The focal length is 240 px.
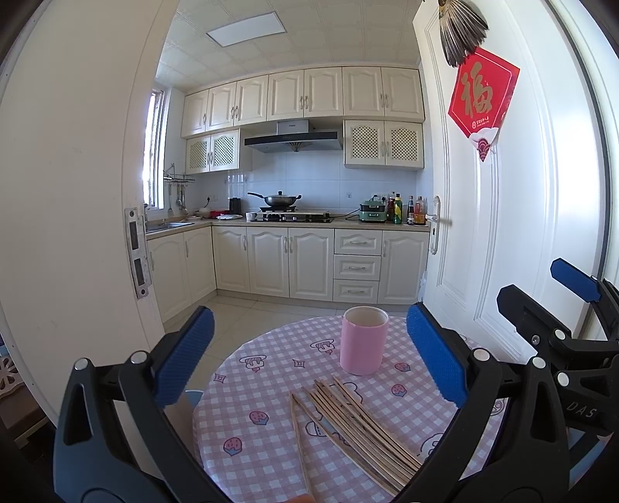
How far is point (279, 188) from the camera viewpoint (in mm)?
2561

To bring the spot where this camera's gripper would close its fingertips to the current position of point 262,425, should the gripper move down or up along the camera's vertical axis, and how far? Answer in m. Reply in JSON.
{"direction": "down", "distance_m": 0.231}

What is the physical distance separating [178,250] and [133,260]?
1.655 metres

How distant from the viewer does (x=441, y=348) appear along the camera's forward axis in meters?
0.075

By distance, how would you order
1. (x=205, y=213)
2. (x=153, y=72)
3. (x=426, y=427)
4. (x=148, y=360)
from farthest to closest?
(x=205, y=213) > (x=153, y=72) > (x=426, y=427) > (x=148, y=360)

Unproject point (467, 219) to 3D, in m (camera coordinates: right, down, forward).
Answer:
(0.526, -0.063, 0.679)

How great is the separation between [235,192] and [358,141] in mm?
1513

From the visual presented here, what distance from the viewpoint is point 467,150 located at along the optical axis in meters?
0.644

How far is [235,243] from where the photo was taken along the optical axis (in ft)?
7.184

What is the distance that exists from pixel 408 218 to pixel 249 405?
1980mm

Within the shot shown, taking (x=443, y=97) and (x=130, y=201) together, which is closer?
(x=130, y=201)

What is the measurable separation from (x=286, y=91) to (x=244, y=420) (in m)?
2.416

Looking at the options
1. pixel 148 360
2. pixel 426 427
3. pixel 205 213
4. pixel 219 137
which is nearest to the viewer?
pixel 148 360

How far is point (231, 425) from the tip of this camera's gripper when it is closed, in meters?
0.285

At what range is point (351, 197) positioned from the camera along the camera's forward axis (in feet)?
7.986

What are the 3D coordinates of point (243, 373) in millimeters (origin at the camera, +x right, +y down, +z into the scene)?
(-123, 246, 371)

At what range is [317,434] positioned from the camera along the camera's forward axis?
245 mm

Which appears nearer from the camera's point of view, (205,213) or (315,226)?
(315,226)

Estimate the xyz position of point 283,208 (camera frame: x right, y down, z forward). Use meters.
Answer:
(-0.275, -0.291, 2.322)

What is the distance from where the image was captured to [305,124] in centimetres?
206.1

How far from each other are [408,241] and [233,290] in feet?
5.703

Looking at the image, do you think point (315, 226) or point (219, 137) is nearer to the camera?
point (315, 226)

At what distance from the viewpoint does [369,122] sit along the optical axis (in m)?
2.000

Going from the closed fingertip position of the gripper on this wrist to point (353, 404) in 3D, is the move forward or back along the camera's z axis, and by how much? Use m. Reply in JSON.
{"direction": "forward", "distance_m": 0.169}

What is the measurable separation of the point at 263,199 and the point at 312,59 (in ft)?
5.102

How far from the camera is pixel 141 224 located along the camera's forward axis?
12.13 inches

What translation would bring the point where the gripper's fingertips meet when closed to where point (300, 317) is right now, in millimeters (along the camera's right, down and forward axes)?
(-90, 636, 1814)
